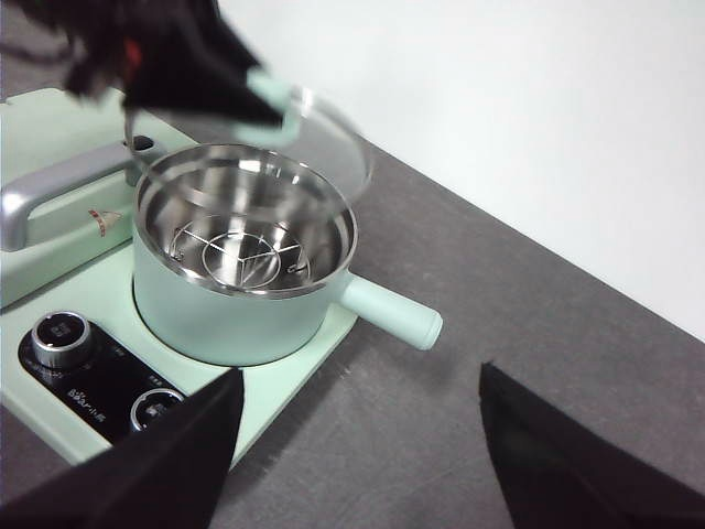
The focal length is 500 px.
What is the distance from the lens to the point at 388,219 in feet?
2.086

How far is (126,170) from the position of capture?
1.286 ft

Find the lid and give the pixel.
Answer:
(332, 138)

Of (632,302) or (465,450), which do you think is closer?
(465,450)

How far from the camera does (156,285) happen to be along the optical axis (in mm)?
326

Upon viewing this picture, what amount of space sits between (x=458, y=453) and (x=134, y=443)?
1.293 ft

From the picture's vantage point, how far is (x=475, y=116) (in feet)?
2.186

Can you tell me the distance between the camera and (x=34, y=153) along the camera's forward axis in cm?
39.8

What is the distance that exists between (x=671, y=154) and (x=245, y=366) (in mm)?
532

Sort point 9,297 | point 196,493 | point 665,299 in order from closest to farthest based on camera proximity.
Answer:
point 196,493
point 9,297
point 665,299

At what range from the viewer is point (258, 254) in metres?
0.415

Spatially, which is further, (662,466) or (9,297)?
(662,466)

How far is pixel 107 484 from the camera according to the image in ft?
0.240

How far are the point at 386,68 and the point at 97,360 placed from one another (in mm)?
538

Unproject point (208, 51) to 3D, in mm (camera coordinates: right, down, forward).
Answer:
(-82, -114, 269)

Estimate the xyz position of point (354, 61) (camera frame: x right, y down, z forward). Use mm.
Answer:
(-10, -289, 712)

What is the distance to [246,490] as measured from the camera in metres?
0.359

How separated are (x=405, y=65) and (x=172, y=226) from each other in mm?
443
